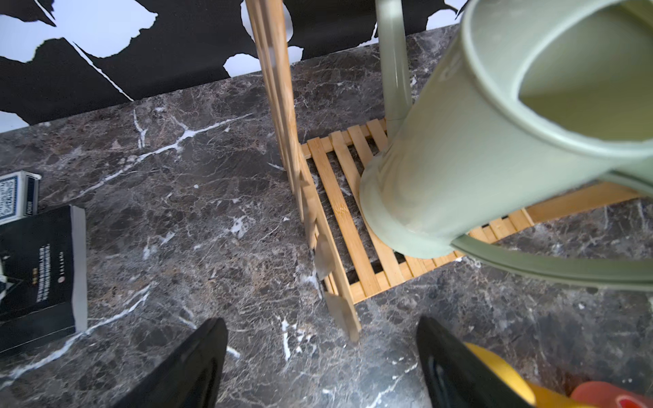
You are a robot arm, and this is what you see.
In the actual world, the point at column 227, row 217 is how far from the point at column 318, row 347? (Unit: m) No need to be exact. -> 0.19 m
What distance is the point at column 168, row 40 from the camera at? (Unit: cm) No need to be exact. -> 32 cm
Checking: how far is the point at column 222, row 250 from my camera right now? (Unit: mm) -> 298 mm
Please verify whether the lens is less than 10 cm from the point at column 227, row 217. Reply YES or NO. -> NO
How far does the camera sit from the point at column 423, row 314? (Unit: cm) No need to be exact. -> 28 cm
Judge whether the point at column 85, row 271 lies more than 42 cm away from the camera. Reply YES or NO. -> NO
